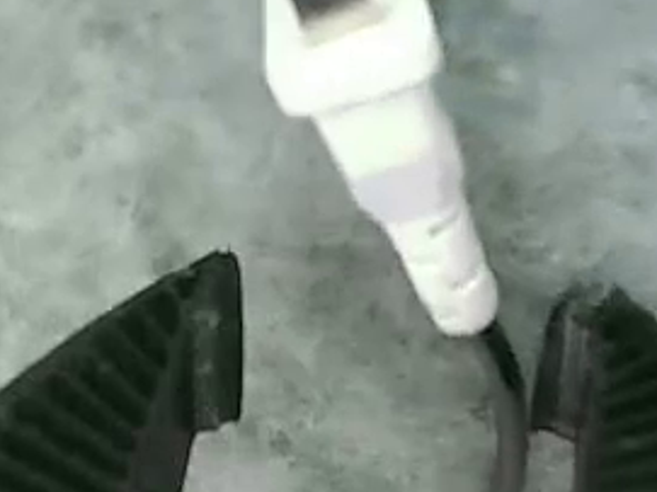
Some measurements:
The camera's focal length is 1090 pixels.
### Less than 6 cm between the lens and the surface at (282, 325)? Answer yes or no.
No.

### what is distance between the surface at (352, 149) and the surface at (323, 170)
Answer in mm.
26 mm.

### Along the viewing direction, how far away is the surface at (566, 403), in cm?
11.7 cm.

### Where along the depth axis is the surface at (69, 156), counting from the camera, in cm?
13.5 cm.

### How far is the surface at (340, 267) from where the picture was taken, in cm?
13.1 cm.

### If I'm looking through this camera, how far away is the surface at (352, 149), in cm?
9.8 cm.

